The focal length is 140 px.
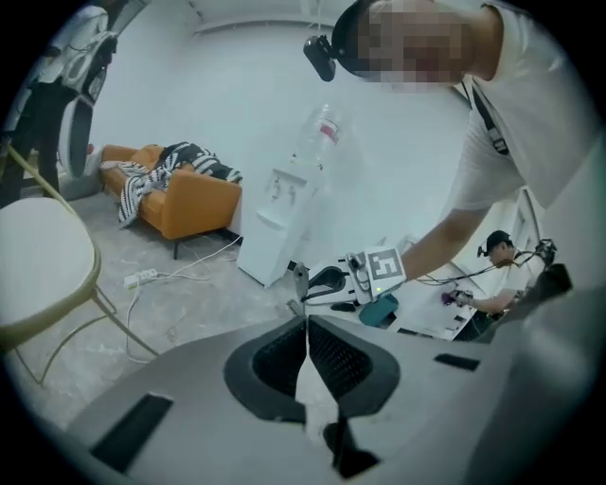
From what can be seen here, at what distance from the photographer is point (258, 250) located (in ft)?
3.00

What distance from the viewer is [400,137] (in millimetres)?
948

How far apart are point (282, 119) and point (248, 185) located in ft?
2.15

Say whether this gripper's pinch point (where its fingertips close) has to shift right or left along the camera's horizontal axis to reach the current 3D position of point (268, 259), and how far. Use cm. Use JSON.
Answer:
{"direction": "left", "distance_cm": 24.1}

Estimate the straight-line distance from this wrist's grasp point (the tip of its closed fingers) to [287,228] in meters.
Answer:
0.74

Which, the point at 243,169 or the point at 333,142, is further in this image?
the point at 243,169

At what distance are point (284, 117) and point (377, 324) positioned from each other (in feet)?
6.26

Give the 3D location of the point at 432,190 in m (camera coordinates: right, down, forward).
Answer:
(1.193, -0.490, 1.030)

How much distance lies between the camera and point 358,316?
1089 millimetres

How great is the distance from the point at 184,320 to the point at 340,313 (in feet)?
3.38

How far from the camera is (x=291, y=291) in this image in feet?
3.51

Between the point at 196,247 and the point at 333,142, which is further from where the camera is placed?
the point at 196,247

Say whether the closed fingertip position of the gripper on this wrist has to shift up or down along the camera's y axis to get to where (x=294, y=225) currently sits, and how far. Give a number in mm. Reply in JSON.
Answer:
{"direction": "up", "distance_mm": 158}

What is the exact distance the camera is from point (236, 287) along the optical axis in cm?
83.3

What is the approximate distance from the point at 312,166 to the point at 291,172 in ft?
0.43

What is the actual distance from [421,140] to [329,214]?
3.745 feet

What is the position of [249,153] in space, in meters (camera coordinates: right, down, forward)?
(-0.490, -0.796, 1.106)

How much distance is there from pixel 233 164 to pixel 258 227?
77.0 centimetres

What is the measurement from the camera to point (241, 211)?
124.8 centimetres

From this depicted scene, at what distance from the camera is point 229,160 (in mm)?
1134

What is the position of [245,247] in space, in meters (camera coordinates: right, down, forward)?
(-0.407, 0.031, 0.946)

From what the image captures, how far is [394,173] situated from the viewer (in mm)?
1043

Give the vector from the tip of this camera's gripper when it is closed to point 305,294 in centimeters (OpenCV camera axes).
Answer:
(-0.6, 3.9, 14.1)

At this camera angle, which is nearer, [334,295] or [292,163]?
[334,295]

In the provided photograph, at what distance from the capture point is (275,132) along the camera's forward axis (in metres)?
1.04

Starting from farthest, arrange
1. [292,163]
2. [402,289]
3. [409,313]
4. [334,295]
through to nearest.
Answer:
[402,289]
[409,313]
[292,163]
[334,295]

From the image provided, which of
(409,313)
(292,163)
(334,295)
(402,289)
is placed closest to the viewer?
(334,295)
